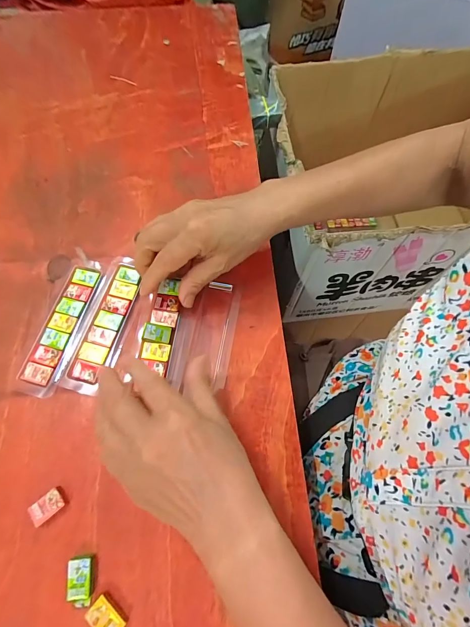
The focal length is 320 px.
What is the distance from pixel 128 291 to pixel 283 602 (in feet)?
0.873

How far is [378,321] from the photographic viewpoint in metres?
0.753

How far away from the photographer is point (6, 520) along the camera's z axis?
0.796ft

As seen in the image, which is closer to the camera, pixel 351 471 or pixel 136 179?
pixel 351 471

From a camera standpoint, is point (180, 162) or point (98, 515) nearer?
point (98, 515)

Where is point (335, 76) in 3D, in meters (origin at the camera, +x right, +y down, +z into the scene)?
(0.177, -0.420, 0.566)

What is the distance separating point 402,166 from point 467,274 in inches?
5.18

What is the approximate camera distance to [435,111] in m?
0.639

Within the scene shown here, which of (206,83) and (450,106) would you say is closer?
(206,83)

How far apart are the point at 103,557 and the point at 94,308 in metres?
0.207

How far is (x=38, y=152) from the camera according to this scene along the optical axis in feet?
1.281

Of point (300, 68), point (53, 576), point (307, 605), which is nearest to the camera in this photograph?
point (307, 605)

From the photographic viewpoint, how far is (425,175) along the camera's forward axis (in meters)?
0.297

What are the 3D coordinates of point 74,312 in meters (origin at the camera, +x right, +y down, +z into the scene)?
(-0.157, -0.001, 0.304)

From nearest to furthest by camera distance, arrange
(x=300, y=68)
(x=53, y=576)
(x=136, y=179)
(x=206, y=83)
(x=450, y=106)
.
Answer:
(x=53, y=576), (x=136, y=179), (x=206, y=83), (x=300, y=68), (x=450, y=106)

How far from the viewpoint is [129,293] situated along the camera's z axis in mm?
313

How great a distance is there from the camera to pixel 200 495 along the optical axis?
7.48 inches

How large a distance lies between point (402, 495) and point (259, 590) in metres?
0.105

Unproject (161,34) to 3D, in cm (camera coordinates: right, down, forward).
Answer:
(-11.2, -42.4, 47.8)

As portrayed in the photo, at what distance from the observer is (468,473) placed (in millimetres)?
178

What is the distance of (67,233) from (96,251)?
41 millimetres

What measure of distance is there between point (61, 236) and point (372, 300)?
1.798ft

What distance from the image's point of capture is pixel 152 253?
11.06 inches
